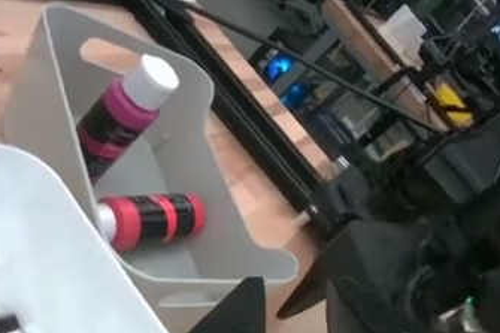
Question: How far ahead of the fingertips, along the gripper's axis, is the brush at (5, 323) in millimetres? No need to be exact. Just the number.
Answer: 103

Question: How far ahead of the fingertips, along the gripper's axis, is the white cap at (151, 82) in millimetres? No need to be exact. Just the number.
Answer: 191

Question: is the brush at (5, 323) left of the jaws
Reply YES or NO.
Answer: YES

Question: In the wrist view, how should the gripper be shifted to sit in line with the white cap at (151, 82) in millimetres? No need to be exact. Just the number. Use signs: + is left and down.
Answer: +73, -31

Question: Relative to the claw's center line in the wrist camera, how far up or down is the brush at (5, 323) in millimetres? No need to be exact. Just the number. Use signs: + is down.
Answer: +74

